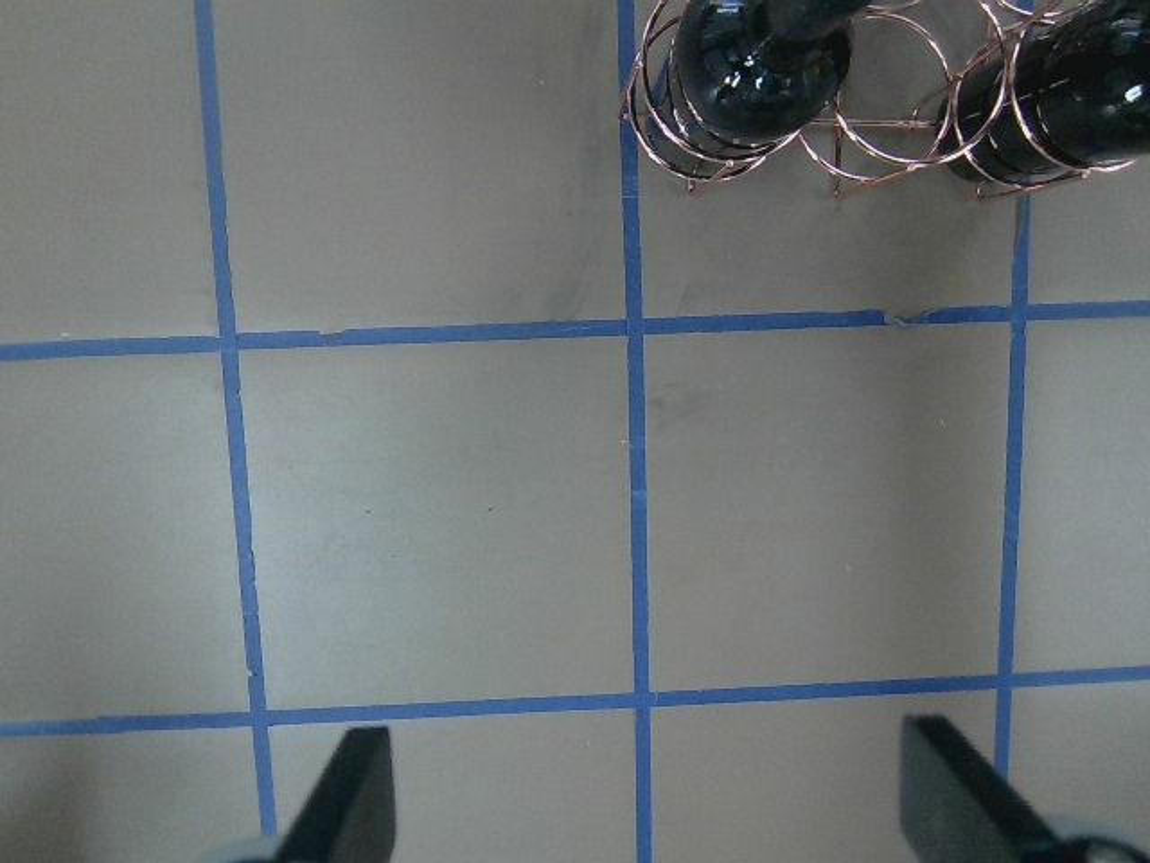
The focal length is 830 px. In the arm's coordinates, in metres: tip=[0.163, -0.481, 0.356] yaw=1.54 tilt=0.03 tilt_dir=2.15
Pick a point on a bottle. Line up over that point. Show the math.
Bottle: pixel (1084, 67)
Spot straight below the gripper: (587, 481)
Error right in the picture ≈ 0.211 m
Error up in the picture ≈ 0.197 m
Picture right, in the arm's axes = (cos(yaw), sin(yaw)) = (cos(1.54), sin(1.54)) = (0.031, 1.000)
Picture up, in the arm's axes = (-sin(yaw), cos(yaw)) = (-1.000, 0.031)
Move = error right × picture right + error up × picture up = 0.211 × (0.031, 1.000) + 0.197 × (-1.000, 0.031) = (-0.190, 0.217) m
Goal = tip + move = (0.163, -0.481) + (-0.190, 0.217) = (-0.027, -0.264) m
Length of the move = √((-0.190)² + 0.217²) = 0.288 m
Lined up before the move (within 0.02 m)? 0.288 ≥ 0.02, so no
